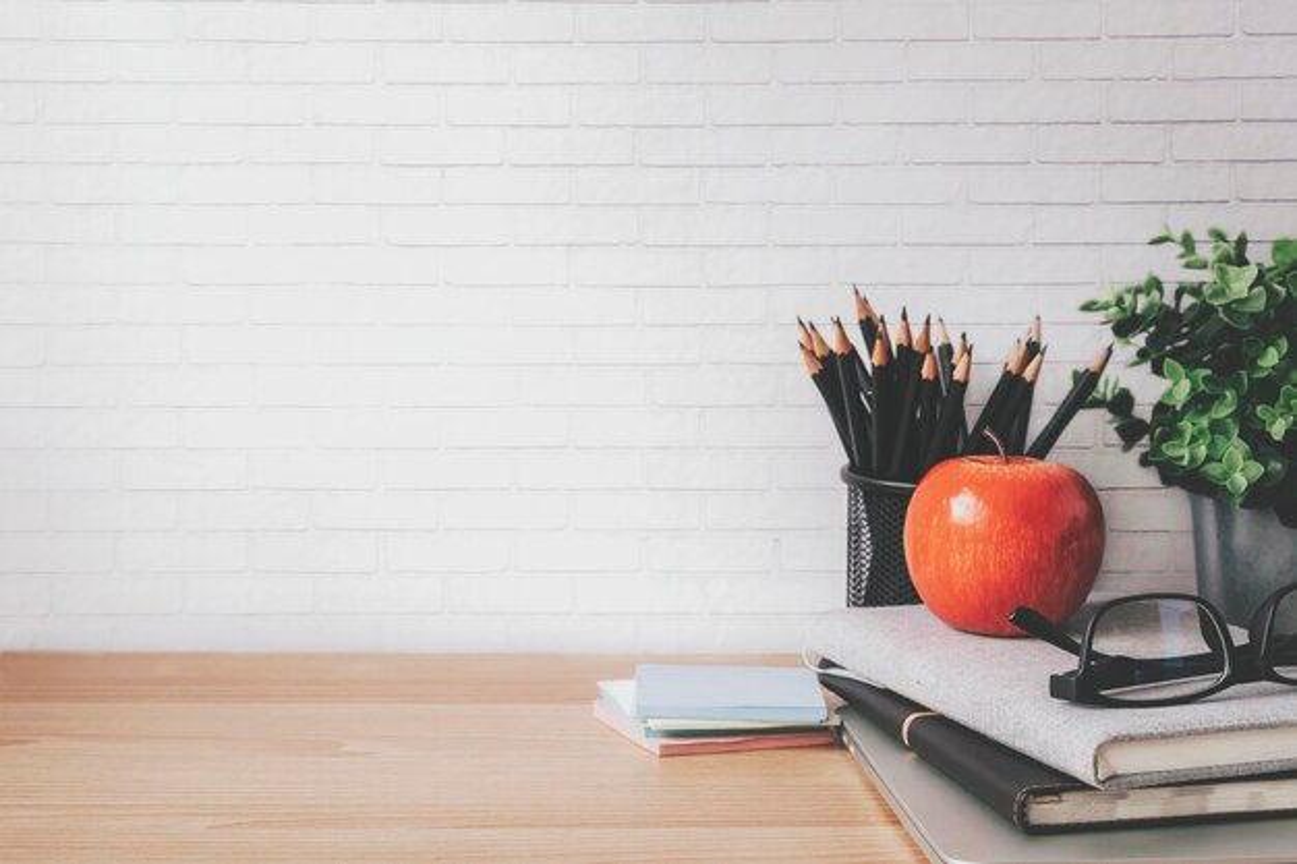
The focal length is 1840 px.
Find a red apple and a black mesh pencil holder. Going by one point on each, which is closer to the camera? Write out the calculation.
Red apple: at (1003, 541), depth ≈ 73.2 cm
Black mesh pencil holder: at (877, 541), depth ≈ 83.5 cm
Comparison: 73.2 < 83.5
Closer to the camera: red apple
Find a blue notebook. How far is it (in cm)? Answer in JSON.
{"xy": [728, 693], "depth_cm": 76.3}
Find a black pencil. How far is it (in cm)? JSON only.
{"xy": [906, 402], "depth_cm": 81.0}
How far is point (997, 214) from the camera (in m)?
0.918
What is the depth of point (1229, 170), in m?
0.917
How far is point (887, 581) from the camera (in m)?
0.837
